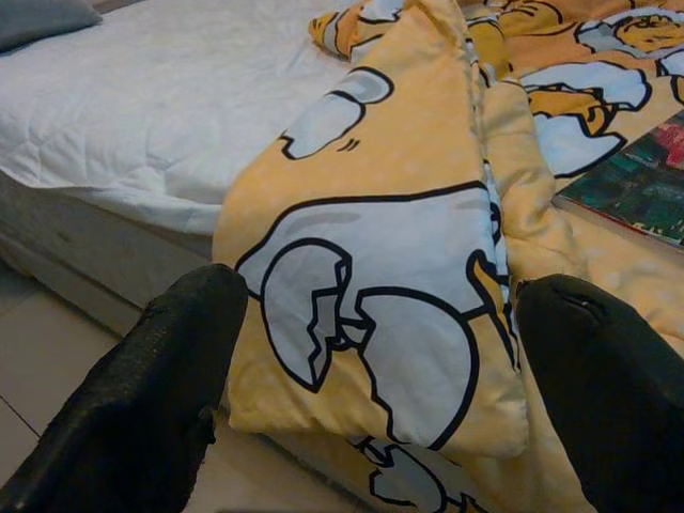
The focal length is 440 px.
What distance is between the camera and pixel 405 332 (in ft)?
0.99

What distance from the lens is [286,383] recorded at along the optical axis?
15.28 inches

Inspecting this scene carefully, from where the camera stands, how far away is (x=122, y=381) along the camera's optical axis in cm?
6.0

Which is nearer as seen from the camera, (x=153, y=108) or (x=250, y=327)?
(x=250, y=327)

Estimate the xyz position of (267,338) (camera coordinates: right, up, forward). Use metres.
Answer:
(-0.071, -0.071, 0.395)

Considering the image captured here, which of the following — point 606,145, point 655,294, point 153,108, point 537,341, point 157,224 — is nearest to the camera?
point 537,341

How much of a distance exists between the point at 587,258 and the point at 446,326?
0.11 meters

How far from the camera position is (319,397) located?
14.43 inches

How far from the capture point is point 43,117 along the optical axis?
68.7 cm

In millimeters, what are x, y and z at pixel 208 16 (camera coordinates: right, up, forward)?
(-322, 561, 1012)

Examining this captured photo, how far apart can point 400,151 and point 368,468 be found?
36.8 centimetres

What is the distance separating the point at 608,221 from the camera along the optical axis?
32.2 centimetres

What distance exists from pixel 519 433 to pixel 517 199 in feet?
0.52

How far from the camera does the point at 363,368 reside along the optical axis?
1.089 feet

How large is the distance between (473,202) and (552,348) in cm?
22.5

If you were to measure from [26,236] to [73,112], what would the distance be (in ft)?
1.29

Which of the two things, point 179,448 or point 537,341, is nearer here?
point 179,448

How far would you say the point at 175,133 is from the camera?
22.47 inches

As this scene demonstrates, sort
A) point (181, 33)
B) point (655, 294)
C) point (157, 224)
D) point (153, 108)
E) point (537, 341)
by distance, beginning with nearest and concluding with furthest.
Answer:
point (537, 341) < point (655, 294) < point (157, 224) < point (153, 108) < point (181, 33)

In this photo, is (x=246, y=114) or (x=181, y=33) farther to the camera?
(x=181, y=33)

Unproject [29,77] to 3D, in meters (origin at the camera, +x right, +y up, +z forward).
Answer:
(-0.585, 0.334, 0.805)

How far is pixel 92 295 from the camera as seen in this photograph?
35.94 inches

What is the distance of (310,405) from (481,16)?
1.538 feet
